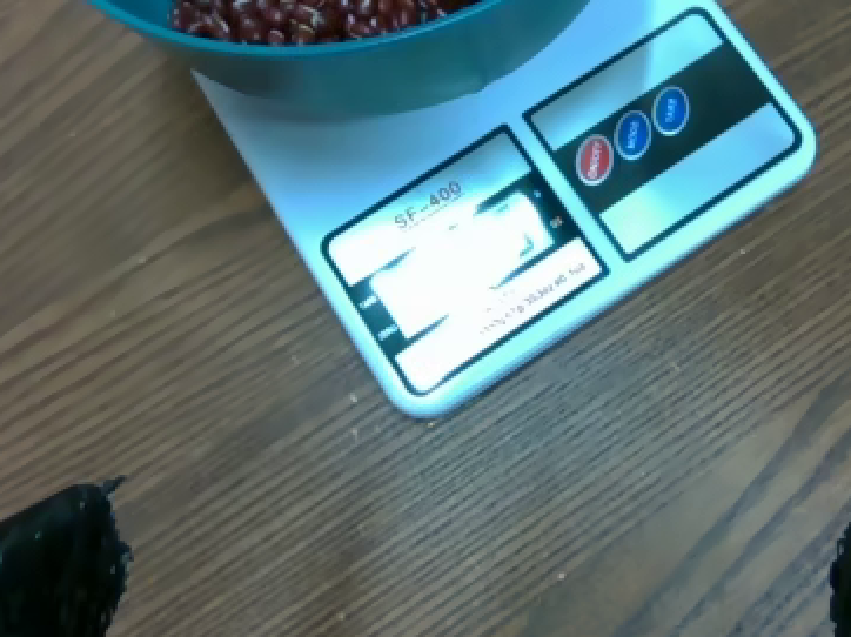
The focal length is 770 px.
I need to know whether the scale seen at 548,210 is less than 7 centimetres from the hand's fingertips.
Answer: no
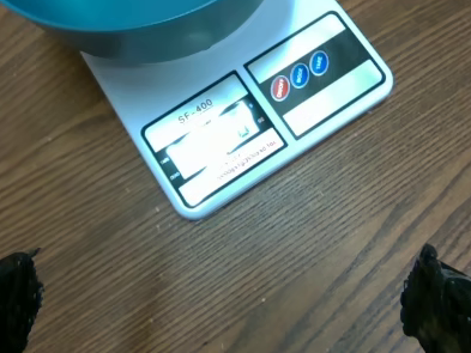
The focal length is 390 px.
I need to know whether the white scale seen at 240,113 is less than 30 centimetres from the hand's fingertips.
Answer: yes
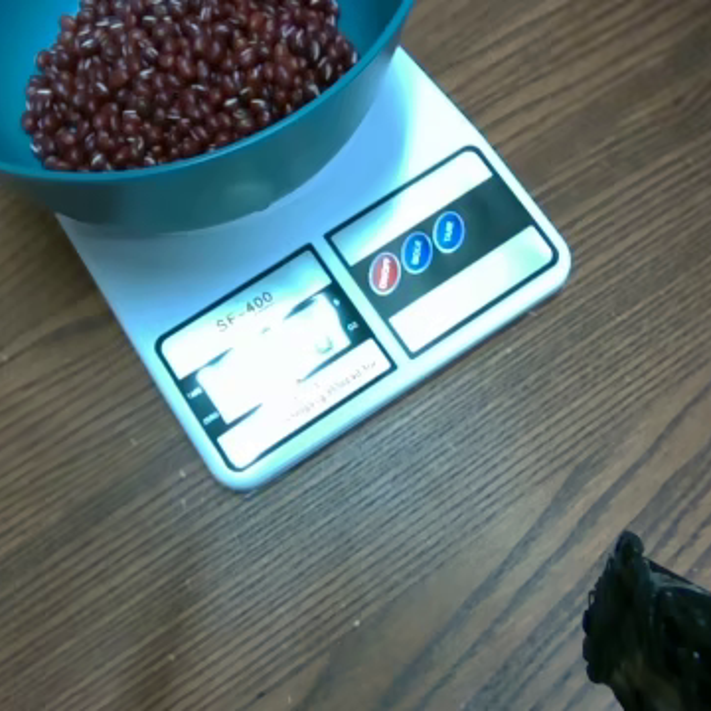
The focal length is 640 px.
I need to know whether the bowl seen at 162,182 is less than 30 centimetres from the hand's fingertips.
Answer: yes
